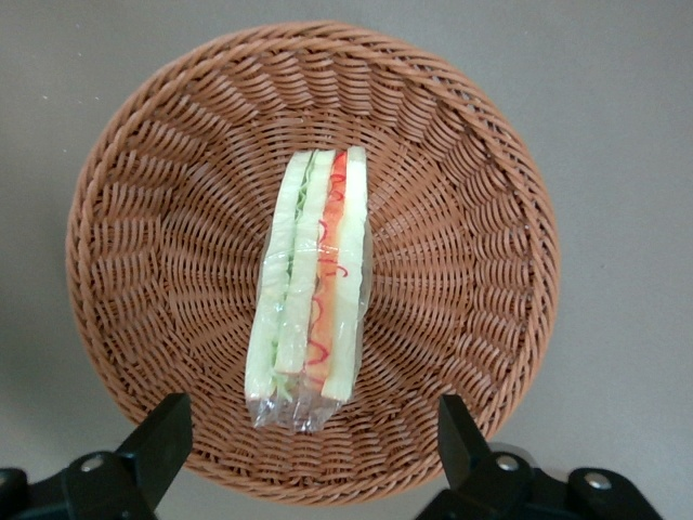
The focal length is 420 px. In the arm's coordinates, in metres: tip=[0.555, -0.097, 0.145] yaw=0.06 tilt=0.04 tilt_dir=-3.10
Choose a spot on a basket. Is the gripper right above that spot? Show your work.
Basket: pixel (455, 195)
Going straight down, the gripper lands at: (322, 381)
Error right in the image ≈ 0.078 m
Error up in the image ≈ 0.077 m
Image right, in the arm's axes = (cos(yaw), sin(yaw)) = (cos(0.06), sin(0.06)) = (0.998, 0.060)
Image up, in the arm's axes = (-sin(yaw), cos(yaw)) = (-0.060, 0.998)
Move = error right × image right + error up × image up = 0.078 × (0.998, 0.060) + 0.077 × (-0.060, 0.998) = (0.073, 0.082) m
New position = tip + move = (0.555, -0.097) + (0.073, 0.082) = (0.628, -0.015) m
Length of the move = √(0.073² + 0.082²) = 0.110 m
Lined up (within 0.02 m)? 0.110 ≥ 0.02, so no
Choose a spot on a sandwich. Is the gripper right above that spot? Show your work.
Sandwich: pixel (312, 293)
Going straight down, the gripper lands at: (322, 381)
Error right in the image ≈ -0.006 m
Error up in the image ≈ 0.033 m
Image right, in the arm's axes = (cos(yaw), sin(yaw)) = (cos(0.06), sin(0.06)) = (0.998, 0.060)
Image up, in the arm's axes = (-sin(yaw), cos(yaw)) = (-0.060, 0.998)
Move = error right × image right + error up × image up = -0.006 × (0.998, 0.060) + 0.033 × (-0.060, 0.998) = (-0.008, 0.033) m
New position = tip + move = (0.555, -0.097) + (-0.008, 0.033) = (0.547, -0.064) m
Length of the move = √((-0.008)² + 0.033²) = 0.034 m
Lined up (within 0.02 m)? 0.034 ≥ 0.02, so no
